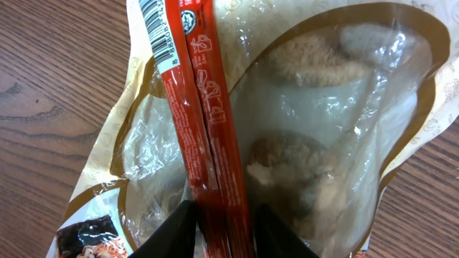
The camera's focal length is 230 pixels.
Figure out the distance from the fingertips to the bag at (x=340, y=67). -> roughly 0.071 metres
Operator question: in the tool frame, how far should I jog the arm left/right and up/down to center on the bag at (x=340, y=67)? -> 0.041 metres right, then 0.056 metres up
